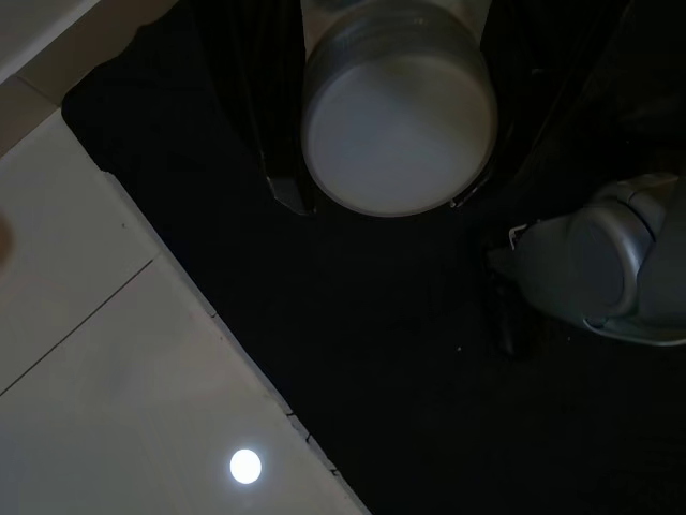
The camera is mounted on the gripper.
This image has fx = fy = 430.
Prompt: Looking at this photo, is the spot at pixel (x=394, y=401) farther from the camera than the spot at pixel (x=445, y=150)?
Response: Yes

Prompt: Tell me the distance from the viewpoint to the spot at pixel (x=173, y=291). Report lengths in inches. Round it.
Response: 25

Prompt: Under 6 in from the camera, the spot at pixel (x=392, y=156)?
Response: Yes

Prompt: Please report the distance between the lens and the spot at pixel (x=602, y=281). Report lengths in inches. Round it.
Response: 10

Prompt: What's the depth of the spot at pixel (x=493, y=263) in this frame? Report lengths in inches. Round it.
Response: 22

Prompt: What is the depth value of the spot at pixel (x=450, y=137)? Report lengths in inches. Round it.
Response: 3

